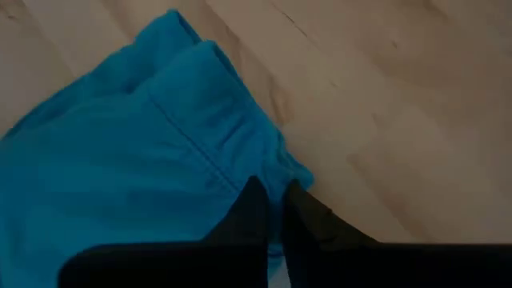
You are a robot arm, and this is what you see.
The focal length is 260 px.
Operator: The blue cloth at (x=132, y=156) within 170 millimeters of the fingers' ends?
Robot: yes
